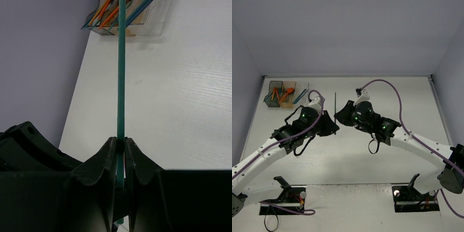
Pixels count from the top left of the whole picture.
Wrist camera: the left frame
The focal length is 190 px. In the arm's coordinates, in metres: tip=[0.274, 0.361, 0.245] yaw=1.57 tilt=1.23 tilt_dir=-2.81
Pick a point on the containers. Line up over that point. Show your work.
Containers: at (152, 26)
Where the gripper would land: (120, 141)
Error right in the picture ≈ -0.110 m, ignoring height (the point only appears right of the landing spot because of the viewpoint)
Error up in the picture ≈ 0.308 m
Picture right, in the arm's axes = (cos(yaw), sin(yaw)) = (cos(1.57), sin(1.57)) = (0.001, 1.000)
Picture up, in the arm's axes = (-sin(yaw), cos(yaw)) = (-1.000, 0.001)
Move = error right · picture right + error up · picture up = -0.110 · (0.001, 1.000) + 0.308 · (-1.000, 0.001) = (-0.308, -0.110) m
Target = tip + move = (0.274, 0.361) + (-0.308, -0.110) = (-0.034, 0.251) m
Length of the move = √((-0.308)² + (-0.110)²) = 0.327 m
Lined up already (within 0.02 m)? 0.327 ≥ 0.02, so no
